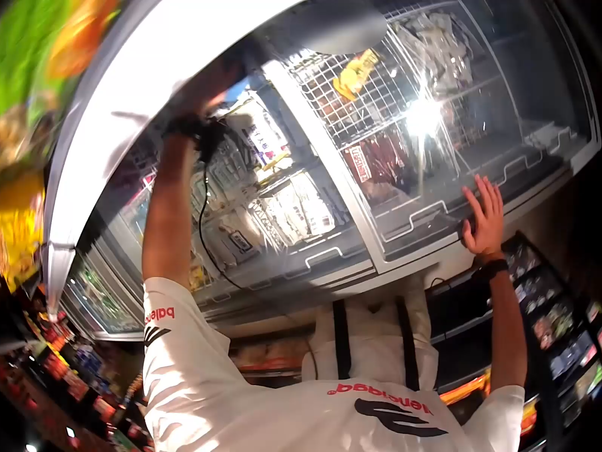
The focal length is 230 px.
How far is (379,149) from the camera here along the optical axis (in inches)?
24.26

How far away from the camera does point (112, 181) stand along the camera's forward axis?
78.1cm

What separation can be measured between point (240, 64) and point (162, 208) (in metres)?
0.266

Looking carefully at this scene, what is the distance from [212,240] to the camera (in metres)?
0.778

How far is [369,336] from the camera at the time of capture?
504 mm

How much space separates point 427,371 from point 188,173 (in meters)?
0.625

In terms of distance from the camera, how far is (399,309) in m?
0.588

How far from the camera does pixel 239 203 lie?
2.284 ft

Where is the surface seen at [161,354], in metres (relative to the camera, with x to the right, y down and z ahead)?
(-0.144, 0.136, 0.183)

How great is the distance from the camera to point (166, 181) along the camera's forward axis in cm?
25.0

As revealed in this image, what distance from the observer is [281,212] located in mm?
650

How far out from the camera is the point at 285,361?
1524 mm

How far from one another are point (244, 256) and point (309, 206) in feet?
1.104

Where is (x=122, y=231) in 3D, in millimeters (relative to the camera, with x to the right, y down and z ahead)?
(-702, 26, 715)

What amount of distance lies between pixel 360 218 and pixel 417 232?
179 mm

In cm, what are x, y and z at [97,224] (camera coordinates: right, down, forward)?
(-76.7, -0.1, 62.6)
